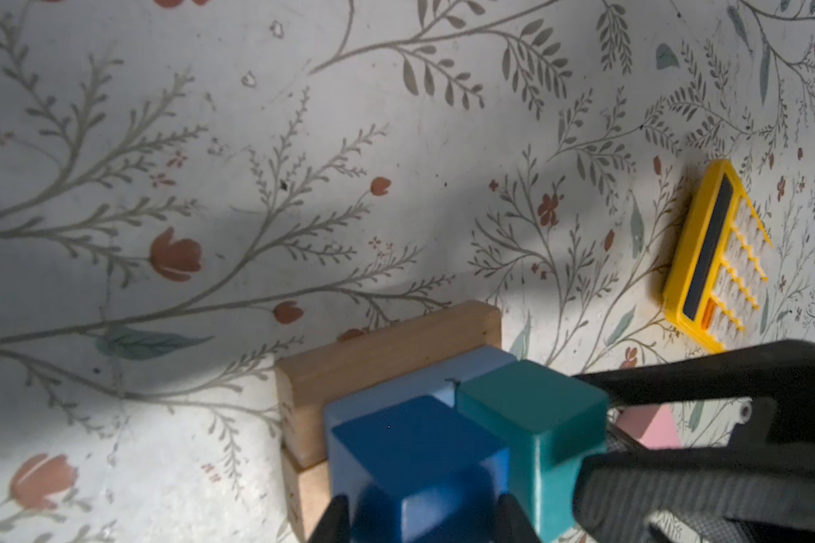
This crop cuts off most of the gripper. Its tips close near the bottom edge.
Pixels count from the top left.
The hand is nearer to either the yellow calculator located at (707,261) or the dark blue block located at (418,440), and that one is the dark blue block.
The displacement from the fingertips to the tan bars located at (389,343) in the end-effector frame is 0.8 centimetres to the left, 0.9 centimetres up and 4.9 centimetres forward.
